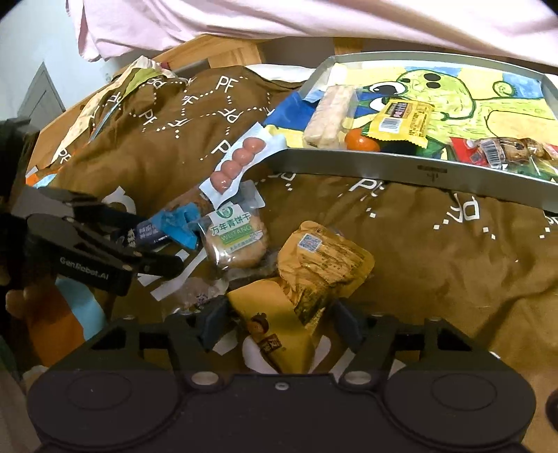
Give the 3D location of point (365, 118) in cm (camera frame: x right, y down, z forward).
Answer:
(9.6, -14.2, 26.8)

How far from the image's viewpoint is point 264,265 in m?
0.20

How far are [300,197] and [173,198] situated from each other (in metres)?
0.15

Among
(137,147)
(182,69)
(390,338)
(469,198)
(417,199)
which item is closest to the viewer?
(390,338)

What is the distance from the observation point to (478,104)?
0.21 m

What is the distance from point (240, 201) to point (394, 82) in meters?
0.28

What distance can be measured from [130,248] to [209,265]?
6.5 centimetres

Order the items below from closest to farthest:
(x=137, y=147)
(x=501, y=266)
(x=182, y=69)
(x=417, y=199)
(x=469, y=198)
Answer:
(x=501, y=266) < (x=469, y=198) < (x=417, y=199) < (x=137, y=147) < (x=182, y=69)

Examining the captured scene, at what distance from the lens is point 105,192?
0.827ft

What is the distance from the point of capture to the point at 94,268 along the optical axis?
0.408ft

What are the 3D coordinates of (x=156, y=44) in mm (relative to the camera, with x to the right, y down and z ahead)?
(-307, -478, 443)

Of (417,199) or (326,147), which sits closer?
(417,199)

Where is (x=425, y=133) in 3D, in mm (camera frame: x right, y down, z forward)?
(123, -93, 188)

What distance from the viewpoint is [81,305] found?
177mm

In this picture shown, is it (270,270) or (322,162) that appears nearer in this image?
(270,270)

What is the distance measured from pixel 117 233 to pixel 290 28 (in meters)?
0.40

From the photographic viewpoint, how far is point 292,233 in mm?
214

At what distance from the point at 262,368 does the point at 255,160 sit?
0.560 feet

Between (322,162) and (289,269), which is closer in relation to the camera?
(289,269)

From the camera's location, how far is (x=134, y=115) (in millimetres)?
340

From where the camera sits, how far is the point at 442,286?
146 mm

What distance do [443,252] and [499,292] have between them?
5.1cm

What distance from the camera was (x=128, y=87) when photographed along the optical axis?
0.35 meters
